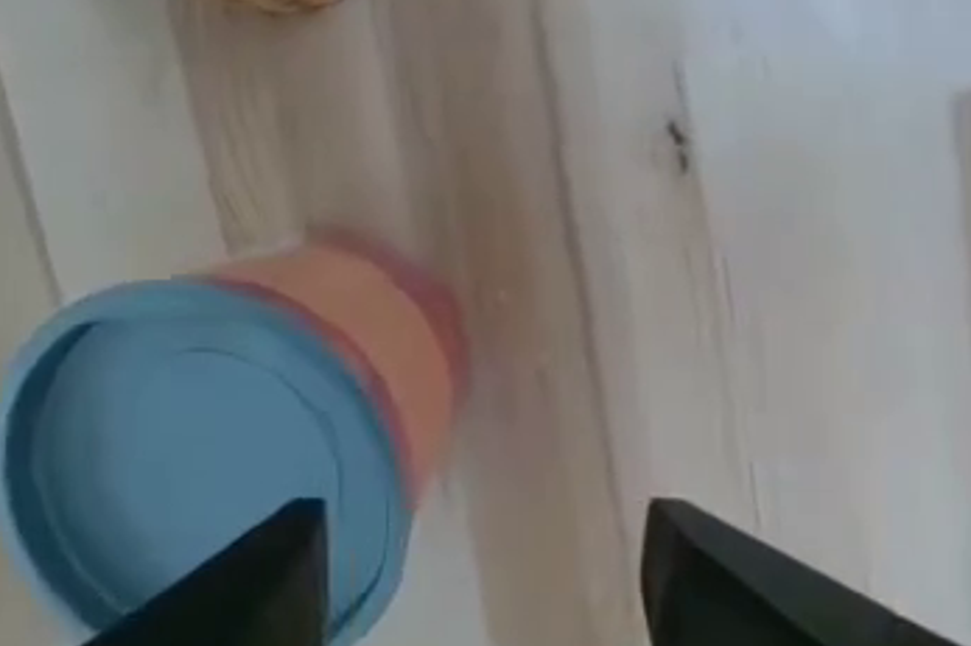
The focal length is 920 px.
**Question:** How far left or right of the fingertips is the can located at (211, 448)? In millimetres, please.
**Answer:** left 38

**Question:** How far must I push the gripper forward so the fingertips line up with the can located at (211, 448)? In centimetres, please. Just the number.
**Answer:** 2.5

